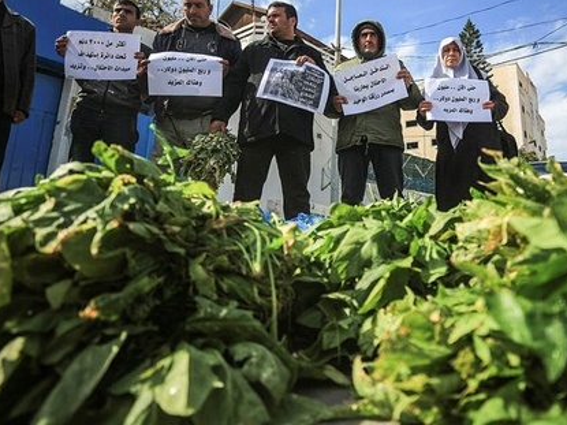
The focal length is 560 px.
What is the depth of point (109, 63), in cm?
366.6
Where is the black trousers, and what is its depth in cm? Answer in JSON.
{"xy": [287, 172], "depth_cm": 355.1}
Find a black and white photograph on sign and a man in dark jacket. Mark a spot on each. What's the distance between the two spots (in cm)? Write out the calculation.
Black and white photograph on sign: at (295, 85), depth ≈ 361.1 cm
Man in dark jacket: at (271, 116), depth ≈ 351.5 cm
Gap across the image ≈ 25.8 cm
Depth gap = 361.1 - 351.5 = 9.6 cm
Straight-line distance = √(gap across the image² + depth gap²) = √(25.8² + 9.6²) = 27.5 cm
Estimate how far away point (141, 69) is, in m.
3.694
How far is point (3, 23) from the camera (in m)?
3.247
